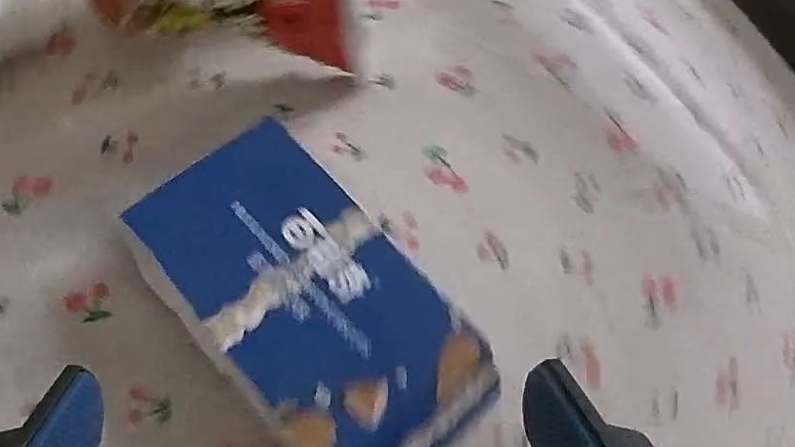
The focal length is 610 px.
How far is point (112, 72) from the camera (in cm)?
20.6
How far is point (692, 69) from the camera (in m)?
0.239
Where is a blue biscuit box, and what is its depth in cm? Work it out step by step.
Pixel: (355, 359)
Edges: (232, 376), (388, 240)
Apparent size = sqrt((388 - 232)^2 + (376 - 240)^2) = 207 px
Real size ≈ 5.5 cm
Depth = focal length * real size / apparent size = 610 * 5.5 / 207 = 16.2 cm
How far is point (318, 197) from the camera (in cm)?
16.8
